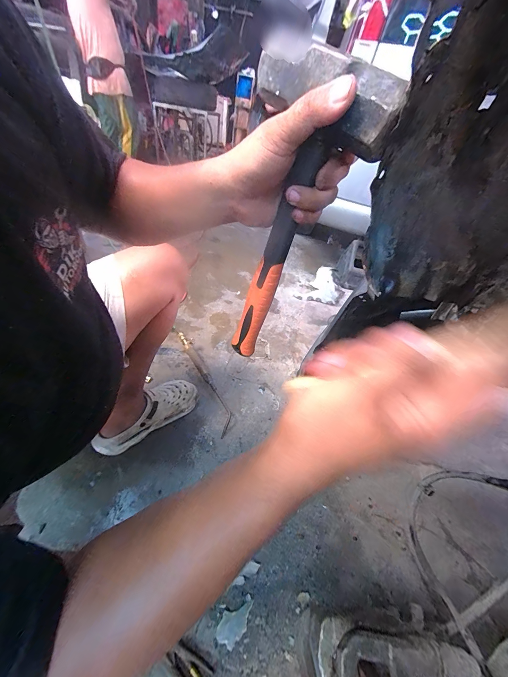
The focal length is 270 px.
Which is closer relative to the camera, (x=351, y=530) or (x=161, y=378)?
(x=351, y=530)

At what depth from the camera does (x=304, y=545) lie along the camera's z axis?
614 millimetres

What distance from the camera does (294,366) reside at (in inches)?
39.35

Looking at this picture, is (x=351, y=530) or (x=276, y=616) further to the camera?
(x=351, y=530)

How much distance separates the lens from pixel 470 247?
0.319 meters

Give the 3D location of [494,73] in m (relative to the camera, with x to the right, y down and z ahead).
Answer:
(0.160, -0.176, 0.181)

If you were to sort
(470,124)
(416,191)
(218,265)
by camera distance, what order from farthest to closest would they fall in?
1. (218,265)
2. (416,191)
3. (470,124)

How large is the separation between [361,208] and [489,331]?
1.399 meters

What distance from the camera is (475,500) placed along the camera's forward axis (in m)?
0.753

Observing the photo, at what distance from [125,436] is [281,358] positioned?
0.568 metres

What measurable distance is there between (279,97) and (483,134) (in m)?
0.170

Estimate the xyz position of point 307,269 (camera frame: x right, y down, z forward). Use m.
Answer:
(0.325, -0.415, 1.643)

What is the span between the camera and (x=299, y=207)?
27.1cm

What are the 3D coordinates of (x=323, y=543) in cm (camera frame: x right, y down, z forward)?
(15.8, 46.7, 62.0)

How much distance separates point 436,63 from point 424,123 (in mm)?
51

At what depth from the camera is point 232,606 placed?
531 mm

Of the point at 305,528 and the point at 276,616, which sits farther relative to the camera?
the point at 305,528

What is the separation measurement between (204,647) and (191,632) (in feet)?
0.103

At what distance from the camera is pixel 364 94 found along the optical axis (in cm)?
18.8

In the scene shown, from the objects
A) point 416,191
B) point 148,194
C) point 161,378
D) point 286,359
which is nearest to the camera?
point 416,191

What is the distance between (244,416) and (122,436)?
13.33 inches

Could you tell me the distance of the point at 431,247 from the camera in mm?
321

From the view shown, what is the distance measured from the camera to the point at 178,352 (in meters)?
1.002
